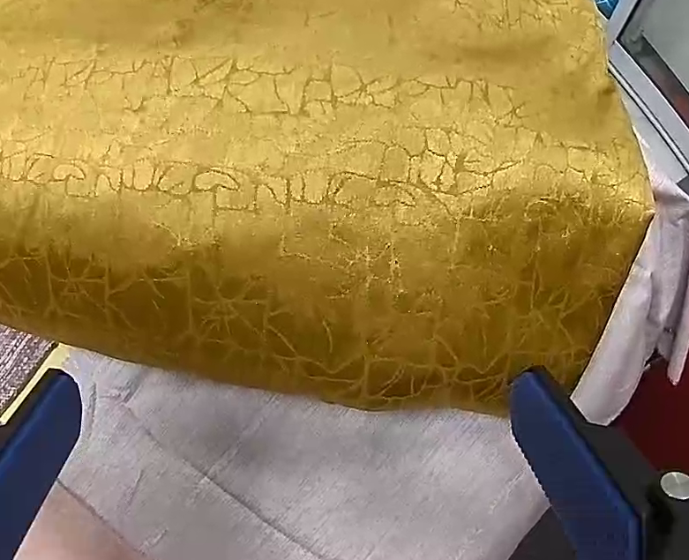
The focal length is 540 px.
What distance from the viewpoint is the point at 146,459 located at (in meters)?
0.285

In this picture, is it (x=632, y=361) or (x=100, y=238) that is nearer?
(x=100, y=238)

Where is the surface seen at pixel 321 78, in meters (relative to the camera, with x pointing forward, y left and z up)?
(0.211, 0.009, 0.082)

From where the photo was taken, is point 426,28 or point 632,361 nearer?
point 426,28

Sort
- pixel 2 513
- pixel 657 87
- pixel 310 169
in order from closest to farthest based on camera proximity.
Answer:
pixel 2 513 < pixel 310 169 < pixel 657 87

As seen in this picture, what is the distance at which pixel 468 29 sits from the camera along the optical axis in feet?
0.769

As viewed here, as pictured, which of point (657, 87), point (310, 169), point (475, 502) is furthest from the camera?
point (657, 87)

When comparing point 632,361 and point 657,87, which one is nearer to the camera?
point 632,361

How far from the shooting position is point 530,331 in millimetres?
242

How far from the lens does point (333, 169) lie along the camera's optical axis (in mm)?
206

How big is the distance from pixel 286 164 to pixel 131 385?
174 mm

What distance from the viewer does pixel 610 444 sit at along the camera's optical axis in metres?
0.086

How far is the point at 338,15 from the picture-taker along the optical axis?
225 millimetres

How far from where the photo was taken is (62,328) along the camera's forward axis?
0.231 meters

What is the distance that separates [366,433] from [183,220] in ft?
0.514

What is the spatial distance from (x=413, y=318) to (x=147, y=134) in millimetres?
133

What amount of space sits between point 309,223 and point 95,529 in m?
0.227

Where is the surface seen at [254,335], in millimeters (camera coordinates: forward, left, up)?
(215, 36, -23)

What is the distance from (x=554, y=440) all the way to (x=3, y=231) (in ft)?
0.775

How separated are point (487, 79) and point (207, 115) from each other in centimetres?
12.3

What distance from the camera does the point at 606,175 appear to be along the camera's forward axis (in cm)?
23.1

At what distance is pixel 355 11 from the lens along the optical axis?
0.227 metres

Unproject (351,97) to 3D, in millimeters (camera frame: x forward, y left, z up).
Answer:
(210, -4, 73)
